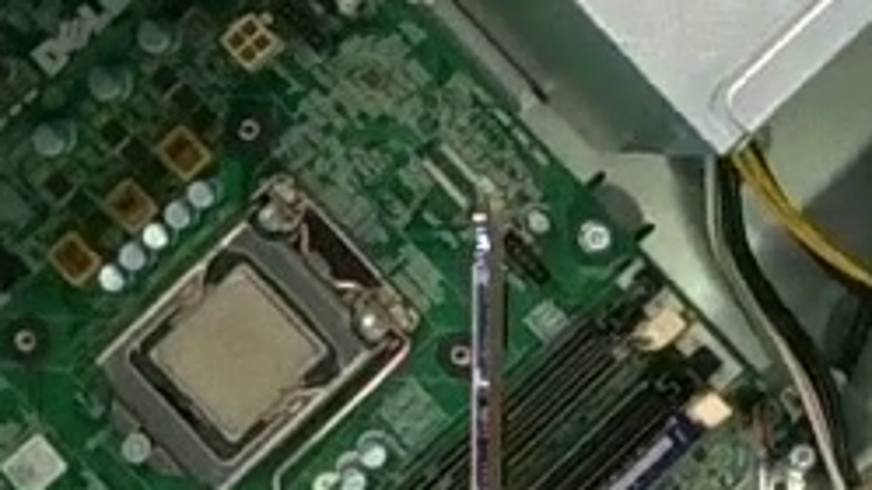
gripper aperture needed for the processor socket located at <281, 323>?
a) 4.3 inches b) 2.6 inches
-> b)
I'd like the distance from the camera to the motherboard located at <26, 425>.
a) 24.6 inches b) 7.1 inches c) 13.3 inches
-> c)
